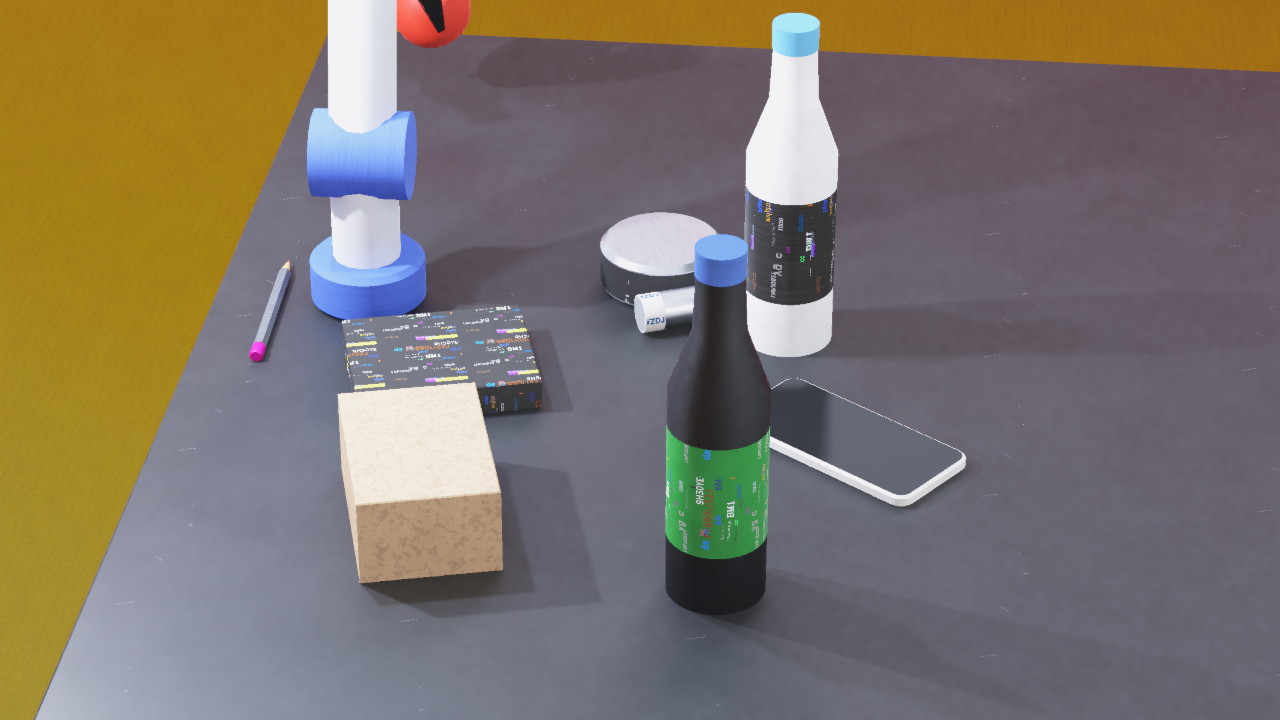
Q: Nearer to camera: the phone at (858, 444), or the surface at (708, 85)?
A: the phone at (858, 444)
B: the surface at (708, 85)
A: A
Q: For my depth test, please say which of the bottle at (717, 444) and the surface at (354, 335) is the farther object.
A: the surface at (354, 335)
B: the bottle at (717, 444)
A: A
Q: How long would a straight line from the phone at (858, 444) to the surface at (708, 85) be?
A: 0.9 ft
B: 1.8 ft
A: B
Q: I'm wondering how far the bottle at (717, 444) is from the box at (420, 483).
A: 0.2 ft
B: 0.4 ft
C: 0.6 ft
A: C
